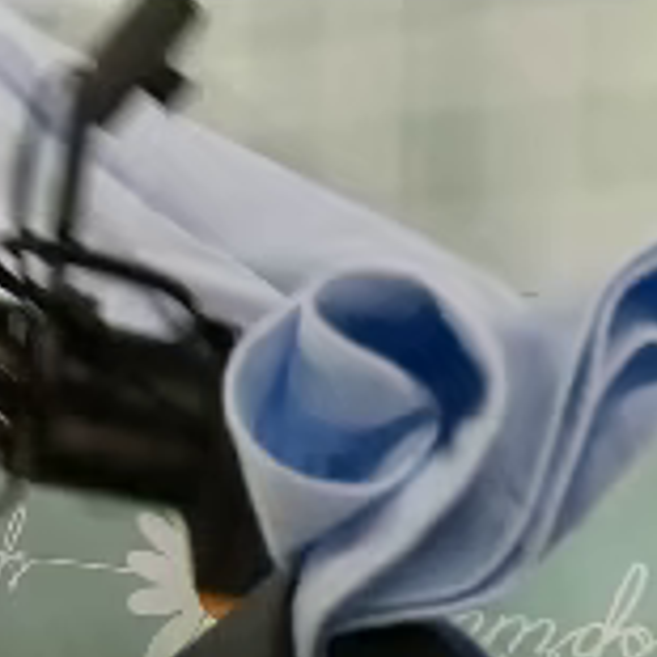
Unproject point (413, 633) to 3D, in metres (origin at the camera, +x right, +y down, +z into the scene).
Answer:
(0.014, 0.049, 0.154)

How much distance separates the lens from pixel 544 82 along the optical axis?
41.4 cm

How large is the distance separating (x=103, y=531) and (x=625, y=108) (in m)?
0.309

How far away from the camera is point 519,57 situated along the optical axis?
0.420m

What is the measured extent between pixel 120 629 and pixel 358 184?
0.243m

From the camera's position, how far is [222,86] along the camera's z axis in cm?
48.0

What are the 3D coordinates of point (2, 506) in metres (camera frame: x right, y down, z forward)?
(-0.173, 0.094, 0.507)

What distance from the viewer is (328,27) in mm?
461

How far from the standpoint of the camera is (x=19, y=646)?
490mm

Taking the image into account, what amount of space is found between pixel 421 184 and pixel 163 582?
223 mm

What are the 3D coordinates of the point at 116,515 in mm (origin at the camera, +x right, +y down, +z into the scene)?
(-105, 93, 476)

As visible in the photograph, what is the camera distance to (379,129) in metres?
0.443

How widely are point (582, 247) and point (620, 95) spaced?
0.203 ft

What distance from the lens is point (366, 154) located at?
444 mm

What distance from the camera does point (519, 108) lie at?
41.7 cm

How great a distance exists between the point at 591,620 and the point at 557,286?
0.135 meters

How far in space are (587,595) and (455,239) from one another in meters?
0.158

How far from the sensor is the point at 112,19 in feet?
1.649
